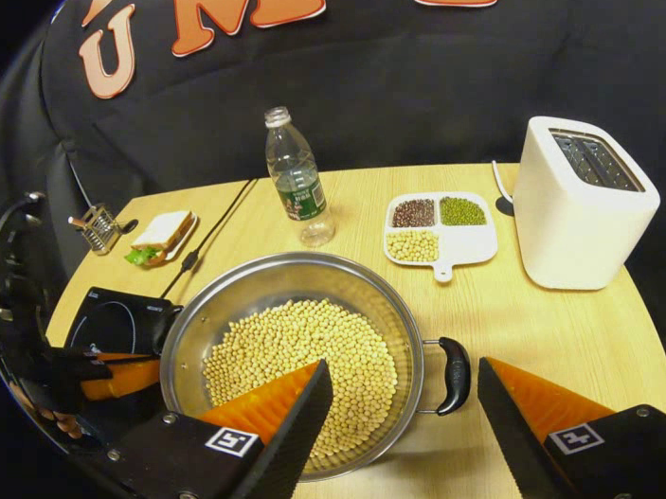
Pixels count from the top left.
Which sits closer to the camera, the spot at pixel column 495, row 291 or the white boxy toaster near column 585, row 204, in this frame?
the white boxy toaster near column 585, row 204

Which sits closer to the camera, the spot at pixel column 189, row 75 or the spot at pixel column 573, row 237, in this frame?
the spot at pixel column 573, row 237

Which sits closer to the camera, the spot at pixel column 421, row 200 or the spot at pixel column 487, row 259, in this frame?
the spot at pixel column 487, row 259

Tell me the distance from the camera to the spot at pixel column 272, row 277. I need it in cm. Round it.
34 cm

